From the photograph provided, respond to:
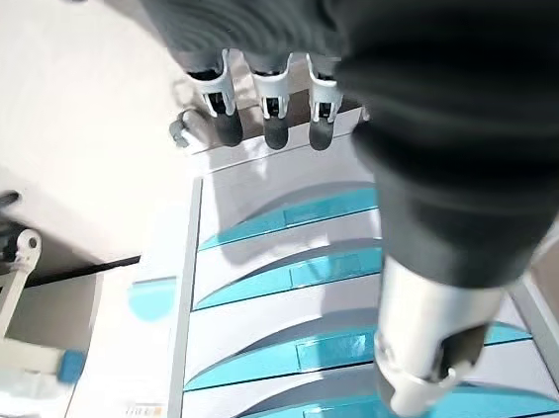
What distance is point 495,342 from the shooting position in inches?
13.49

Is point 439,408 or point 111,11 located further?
point 111,11

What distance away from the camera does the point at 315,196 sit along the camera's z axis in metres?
0.561

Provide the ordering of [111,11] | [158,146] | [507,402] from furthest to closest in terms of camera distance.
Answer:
[158,146], [111,11], [507,402]

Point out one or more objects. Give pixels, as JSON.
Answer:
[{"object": "drawer fronts", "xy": [304, 266]}]

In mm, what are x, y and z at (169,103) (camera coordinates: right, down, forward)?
(-295, -281, 855)

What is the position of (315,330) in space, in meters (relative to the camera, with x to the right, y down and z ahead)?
(0.048, 0.168, 0.407)

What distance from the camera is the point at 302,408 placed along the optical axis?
0.355 meters

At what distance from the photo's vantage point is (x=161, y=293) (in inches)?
24.65

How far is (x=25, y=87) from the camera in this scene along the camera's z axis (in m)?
0.800

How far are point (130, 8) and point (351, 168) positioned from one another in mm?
584

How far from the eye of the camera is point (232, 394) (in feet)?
1.296

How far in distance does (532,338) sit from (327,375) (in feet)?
0.793

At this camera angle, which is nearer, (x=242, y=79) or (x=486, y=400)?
(x=486, y=400)

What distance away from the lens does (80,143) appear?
935 millimetres

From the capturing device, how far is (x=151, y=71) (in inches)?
31.25

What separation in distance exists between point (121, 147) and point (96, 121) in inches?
3.78

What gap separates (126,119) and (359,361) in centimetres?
86.0
